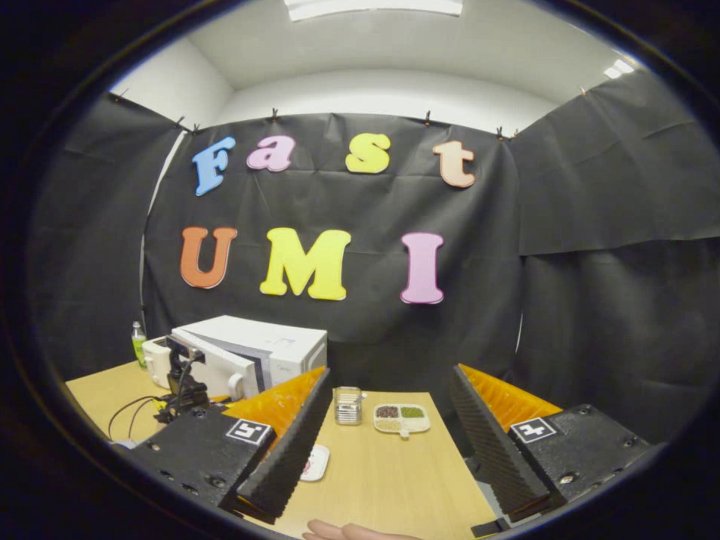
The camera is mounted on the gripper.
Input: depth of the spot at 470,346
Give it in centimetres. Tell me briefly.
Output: 84.6 centimeters, roughly.
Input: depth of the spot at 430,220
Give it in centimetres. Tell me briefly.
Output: 91.7 centimeters, roughly.
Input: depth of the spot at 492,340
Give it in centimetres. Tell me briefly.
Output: 83.3 centimeters, roughly.
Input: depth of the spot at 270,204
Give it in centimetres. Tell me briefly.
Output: 95.8 centimeters, roughly.
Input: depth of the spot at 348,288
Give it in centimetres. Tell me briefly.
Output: 91.3 centimeters, roughly.
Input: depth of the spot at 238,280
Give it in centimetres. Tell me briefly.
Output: 91.9 centimeters, roughly.
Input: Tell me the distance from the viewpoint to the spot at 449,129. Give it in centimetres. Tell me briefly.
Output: Estimated at 96.6 centimeters.
